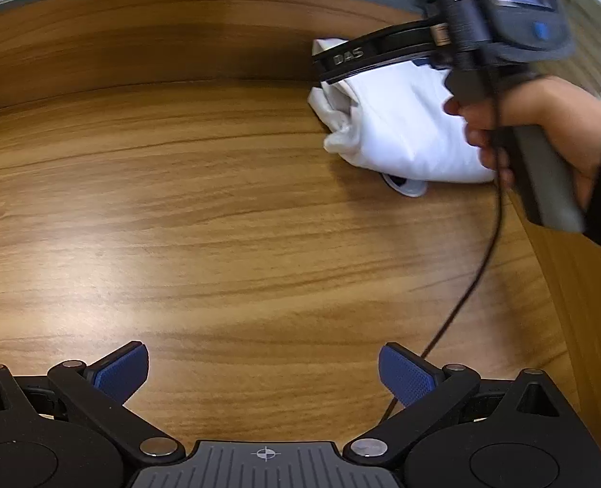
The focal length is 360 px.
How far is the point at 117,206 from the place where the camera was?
0.887 ft

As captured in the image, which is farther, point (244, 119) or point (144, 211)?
point (244, 119)

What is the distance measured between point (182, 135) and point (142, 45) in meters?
0.106

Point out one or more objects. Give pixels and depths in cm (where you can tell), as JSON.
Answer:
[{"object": "folded white garment", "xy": [404, 126], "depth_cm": 31.2}, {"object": "black cable", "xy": [475, 279]}, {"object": "round grommet", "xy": [406, 186], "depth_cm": 35.8}, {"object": "wooden desk", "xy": [174, 222], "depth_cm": 27.8}]

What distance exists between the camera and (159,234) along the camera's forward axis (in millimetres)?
269

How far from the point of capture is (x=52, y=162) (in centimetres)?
27.1

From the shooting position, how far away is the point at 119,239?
10.20 inches

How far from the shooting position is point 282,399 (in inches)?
9.32

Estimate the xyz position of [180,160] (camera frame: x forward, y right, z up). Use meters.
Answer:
(0.305, -0.107, 0.076)

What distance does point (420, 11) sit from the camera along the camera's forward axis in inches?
12.96

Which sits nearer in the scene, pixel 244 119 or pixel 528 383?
pixel 528 383

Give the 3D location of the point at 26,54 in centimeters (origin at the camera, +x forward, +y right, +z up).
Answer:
(23.8, -26.4, 19.2)

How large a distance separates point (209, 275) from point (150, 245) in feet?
0.175

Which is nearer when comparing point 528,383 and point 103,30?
point 528,383

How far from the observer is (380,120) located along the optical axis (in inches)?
11.78

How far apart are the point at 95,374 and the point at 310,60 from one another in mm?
382

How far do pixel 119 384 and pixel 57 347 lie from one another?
16.9 centimetres

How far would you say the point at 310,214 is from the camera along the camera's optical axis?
31.3cm
